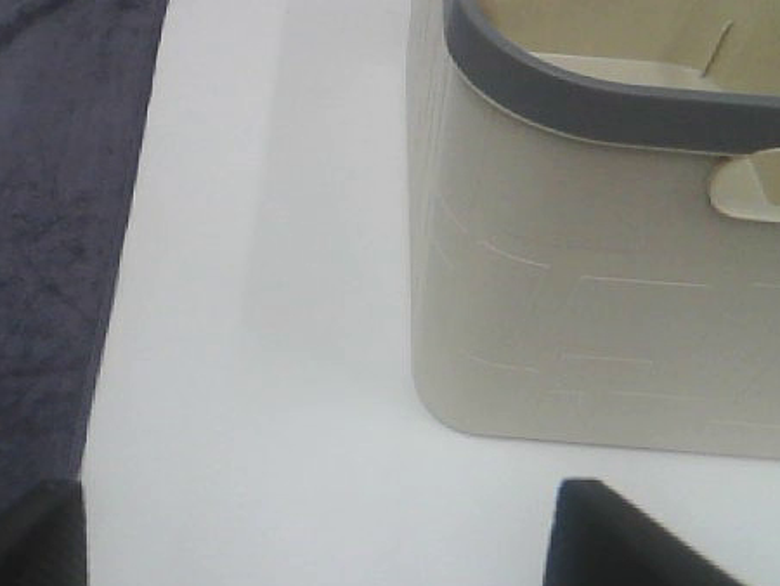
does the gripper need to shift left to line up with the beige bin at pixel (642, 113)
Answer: No
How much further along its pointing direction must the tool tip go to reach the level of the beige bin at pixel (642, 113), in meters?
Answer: 0.146 meters
